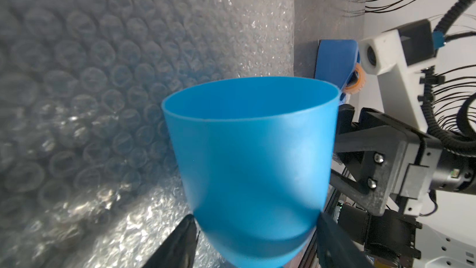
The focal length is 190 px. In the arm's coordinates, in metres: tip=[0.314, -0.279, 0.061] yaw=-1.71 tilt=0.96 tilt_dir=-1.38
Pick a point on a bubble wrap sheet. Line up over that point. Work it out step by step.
Bubble wrap sheet: pixel (115, 20)
Spot straight below the gripper: (255, 217)
Error right in the image ≈ -0.031 m
Error up in the image ≈ 0.086 m
Image right, in the arm's axes = (cos(yaw), sin(yaw)) = (cos(-1.71), sin(-1.71)) = (-0.139, -0.990)
Image up, in the arm's axes = (-sin(yaw), cos(yaw)) = (0.990, -0.139)
Move = error right × image right + error up × image up = -0.031 × (-0.139, -0.990) + 0.086 × (0.990, -0.139) = (0.089, 0.019) m
Target = tip + move = (0.314, -0.279) + (0.089, 0.019) = (0.403, -0.260) m
Distance to move = √(0.089² + 0.019²) = 0.091 m
Lined up to begin with (within 0.02 m)? 0.091 ≥ 0.02, so no
